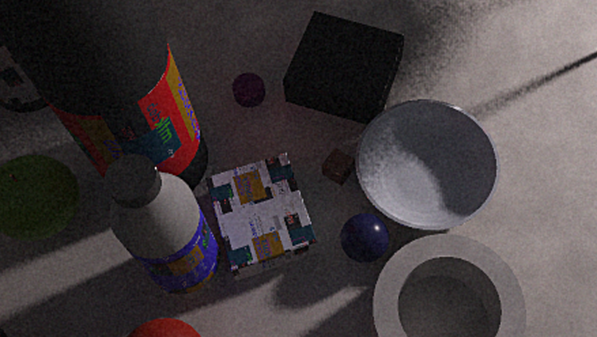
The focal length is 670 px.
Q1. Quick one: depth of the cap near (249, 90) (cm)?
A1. 61.3cm

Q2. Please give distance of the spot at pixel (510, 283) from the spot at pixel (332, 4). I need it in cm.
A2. 33.6cm

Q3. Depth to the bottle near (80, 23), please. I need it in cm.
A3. 37.3cm

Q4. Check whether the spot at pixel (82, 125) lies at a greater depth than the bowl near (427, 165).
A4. No

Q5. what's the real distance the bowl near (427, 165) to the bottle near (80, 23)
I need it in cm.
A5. 32.1cm

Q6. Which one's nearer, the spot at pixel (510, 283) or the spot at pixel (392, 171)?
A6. The spot at pixel (510, 283)

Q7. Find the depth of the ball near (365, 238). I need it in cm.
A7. 52.0cm

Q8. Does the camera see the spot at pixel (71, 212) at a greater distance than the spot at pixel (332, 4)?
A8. No

